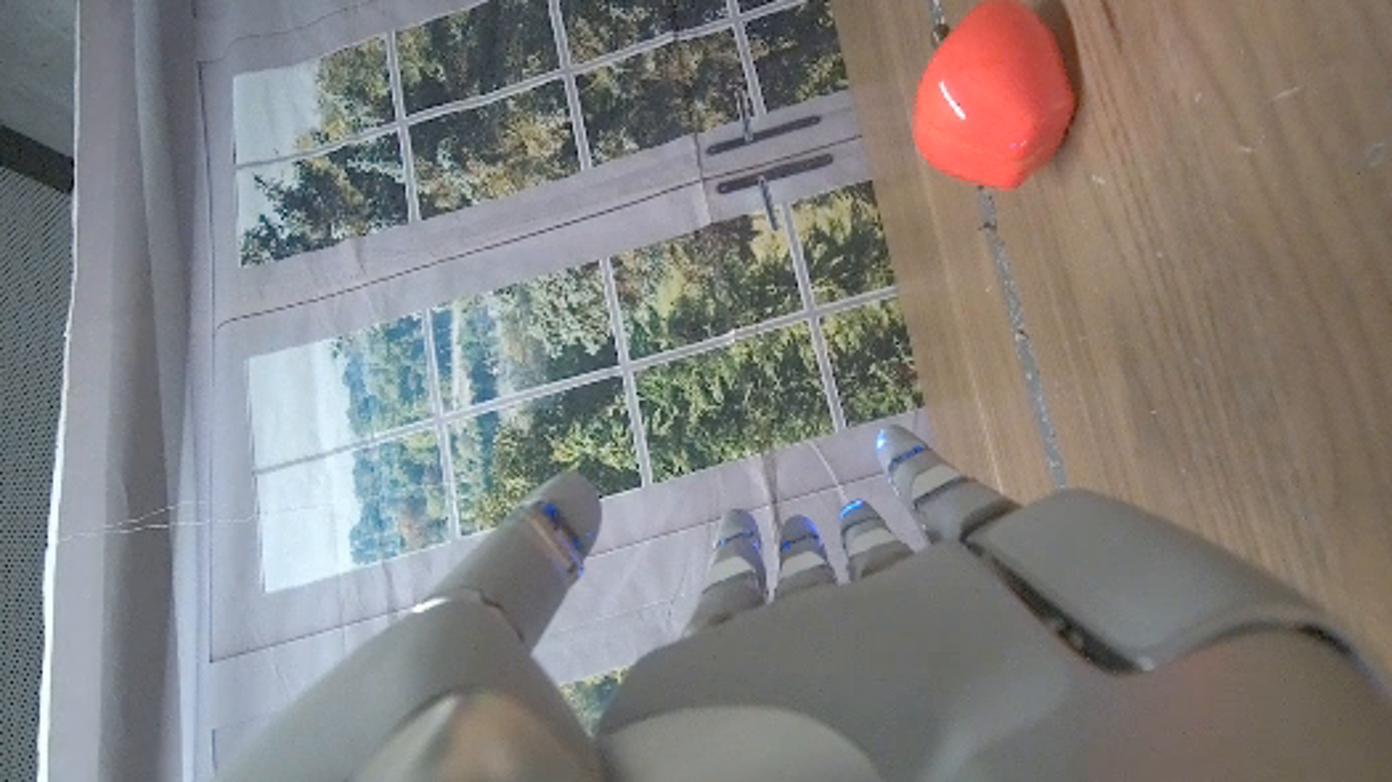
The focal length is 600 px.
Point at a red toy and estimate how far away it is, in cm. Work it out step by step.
Pixel: (992, 107)
Edge pixels: (943, 48), (1049, 154)
Size in the image = sqrt((1049 - 943)^2 + (154 - 48)^2) = 150 px
Actual size: about 5.5 cm
Depth = focal length * actual size / size in the image = 600 * 5.5 / 150 = 22.0 cm
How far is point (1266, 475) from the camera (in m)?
0.170
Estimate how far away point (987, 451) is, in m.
0.413
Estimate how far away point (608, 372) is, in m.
0.604
